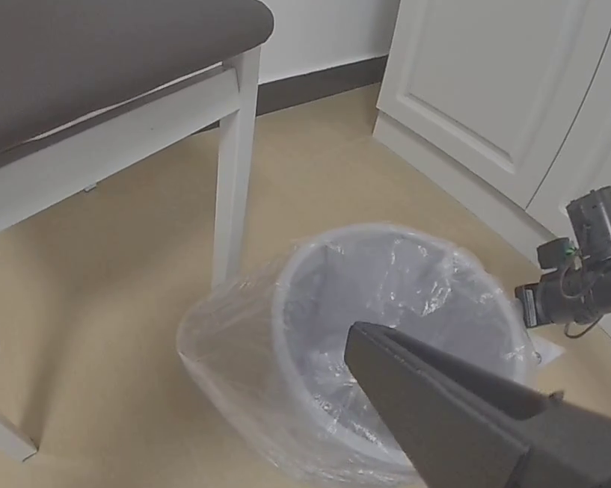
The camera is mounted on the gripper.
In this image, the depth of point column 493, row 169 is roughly 75.4 centimeters.
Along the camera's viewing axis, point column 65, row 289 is 53.6 centimeters out.
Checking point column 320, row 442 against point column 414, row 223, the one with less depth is point column 320, row 442.
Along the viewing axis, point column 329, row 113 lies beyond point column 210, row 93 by 74.3 centimeters.
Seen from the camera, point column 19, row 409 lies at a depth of 40.9 centimeters.
